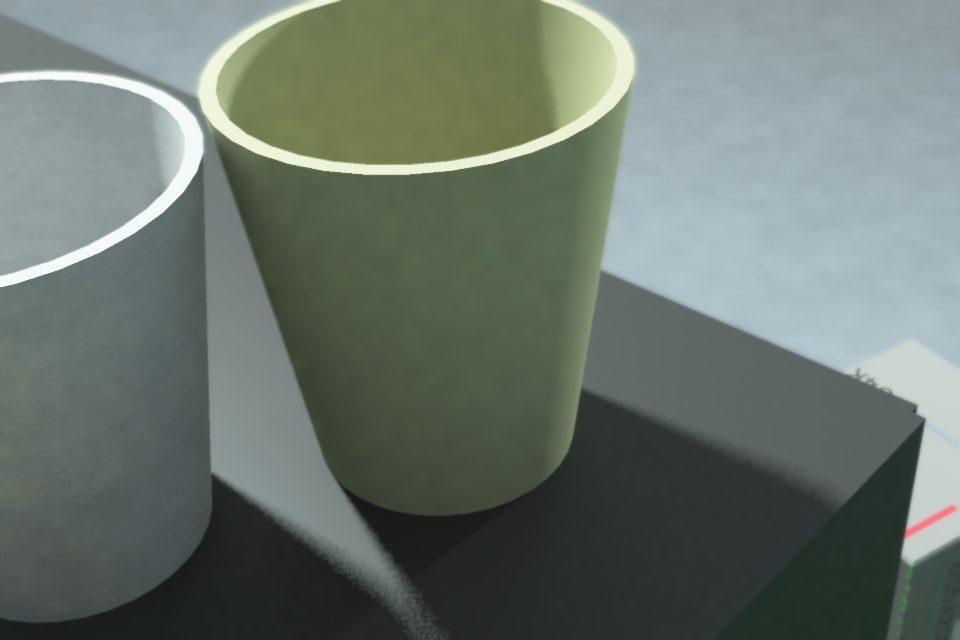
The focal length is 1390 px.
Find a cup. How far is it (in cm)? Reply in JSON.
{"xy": [428, 258], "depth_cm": 23.2}
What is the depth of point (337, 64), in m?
0.283
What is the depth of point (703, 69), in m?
2.537
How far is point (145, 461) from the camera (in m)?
0.246
